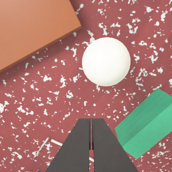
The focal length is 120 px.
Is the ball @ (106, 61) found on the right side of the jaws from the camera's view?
yes

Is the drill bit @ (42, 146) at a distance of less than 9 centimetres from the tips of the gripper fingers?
no

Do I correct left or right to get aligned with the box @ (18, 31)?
left

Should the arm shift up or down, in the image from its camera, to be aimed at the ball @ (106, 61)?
up

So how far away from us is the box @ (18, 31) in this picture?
16.7 centimetres

